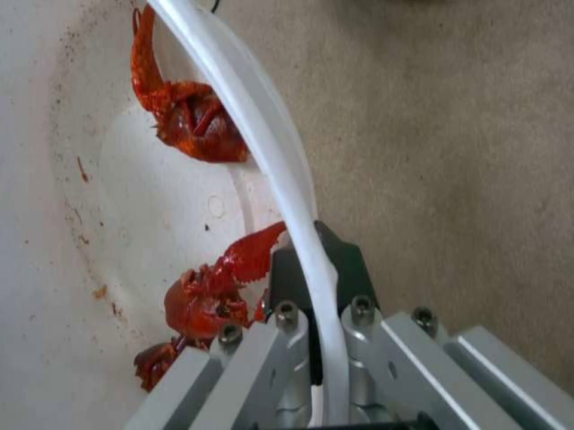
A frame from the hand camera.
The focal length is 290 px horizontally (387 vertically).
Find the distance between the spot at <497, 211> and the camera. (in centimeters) Approximately 61.9 centimeters.
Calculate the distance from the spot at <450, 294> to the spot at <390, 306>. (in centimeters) Around 13.8 centimeters, point to point.
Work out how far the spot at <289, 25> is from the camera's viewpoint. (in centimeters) Close to 78.1 centimeters.
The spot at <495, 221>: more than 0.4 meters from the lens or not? yes
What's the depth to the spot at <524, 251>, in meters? 0.606 meters from the camera.
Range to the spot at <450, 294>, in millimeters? Estimated at 670 millimeters.
